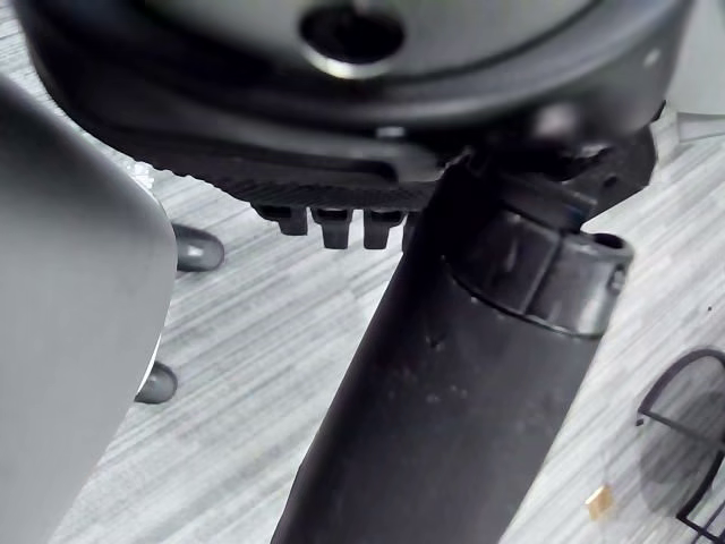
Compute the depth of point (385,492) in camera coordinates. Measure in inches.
2.6
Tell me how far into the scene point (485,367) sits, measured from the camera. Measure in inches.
2.5
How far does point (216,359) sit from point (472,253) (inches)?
24.1
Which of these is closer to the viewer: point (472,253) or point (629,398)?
point (472,253)
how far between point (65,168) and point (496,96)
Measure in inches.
7.3
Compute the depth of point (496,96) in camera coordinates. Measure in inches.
1.9
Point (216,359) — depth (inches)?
23.0
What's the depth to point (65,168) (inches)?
5.8
